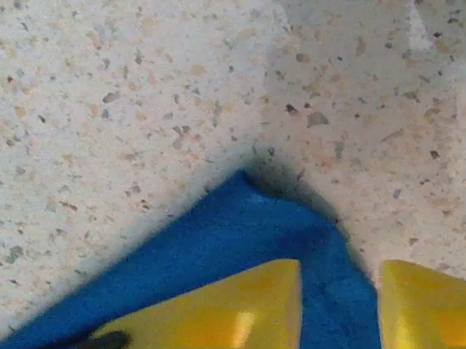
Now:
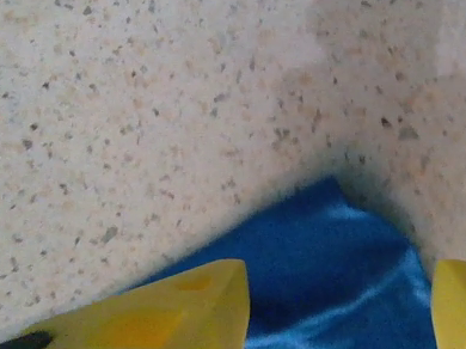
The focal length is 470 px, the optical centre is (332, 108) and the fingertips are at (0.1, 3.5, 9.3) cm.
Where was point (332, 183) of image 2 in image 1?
[245, 179]
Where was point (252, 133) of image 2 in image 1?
[150, 133]
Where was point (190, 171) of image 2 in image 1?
[90, 179]
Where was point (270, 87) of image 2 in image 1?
[162, 82]
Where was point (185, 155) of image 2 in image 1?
[82, 163]
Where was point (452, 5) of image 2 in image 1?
out of view
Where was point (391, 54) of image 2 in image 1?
[288, 34]
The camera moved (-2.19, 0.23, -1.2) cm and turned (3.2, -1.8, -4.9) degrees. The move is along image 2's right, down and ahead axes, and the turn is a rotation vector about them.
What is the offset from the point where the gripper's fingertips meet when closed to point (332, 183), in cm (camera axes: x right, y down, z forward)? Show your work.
Match in image 1: (245, 179)
Lens distortion: small
Without the rotation = (245, 179) rotated by (-3.2, 1.8, 4.9) degrees = (253, 198)
Disparity in x = 253 - 332 = -79 px
Pixels from centre = 253 - 332 = -79 px
Depth = (focal length * move right - pixels from centre * move ahead) / disparity = (470 * (-2.19) - (-79) * (-1.2)) / (-79) = (-1029.3 - 94.8) / (-79) = -1124.1 / (-79) = 14.2 cm
Right of the camera = (x - centre x) * depth / focal length = (332 - 332) * 14.2 / 470 = 0.0 cm
Down from the camera = (y - centre y) * depth / focal length = (183 - 108) * 14.2 / 470 = 2.3 cm
From the fingertips = (right, down, depth) - fingertips = (0.0, 2.3, 14.2) - (0.1, 3.5, 9.3) = (-0.1, -1.2, 4.9) cm
Is that point where the fingertips would close? no
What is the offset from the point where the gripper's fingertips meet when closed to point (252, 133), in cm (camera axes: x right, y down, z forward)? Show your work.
Match in image 1: (150, 133)
Lens distortion: small
Without the rotation = (150, 133) rotated by (-3.2, 1.8, 4.9) degrees = (164, 144)
Disparity in x = 164 - 252 = -88 px
Pixels from centre = 164 - 332 = -168 px
Depth = (focal length * move right - pixels from centre * move ahead) / disparity = (470 * (-2.19) - (-168) * (-1.2)) / (-88) = (-1029.3 - 201.6) / (-88) = -1230.9 / (-88) = 14.0 cm
Right of the camera = (x - centre x) * depth / focal length = (252 - 332) * 14.0 / 470 = -2.4 cm
Down from the camera = (y - centre y) * depth / focal length = (133 - 108) * 14.0 / 470 = 0.7 cm
From the fingertips = (right, down, depth) - fingertips = (-2.4, 0.7, 14.0) - (0.1, 3.5, 9.3) = (-2.5, -2.8, 4.7) cm
Is that point where the fingertips would close? no
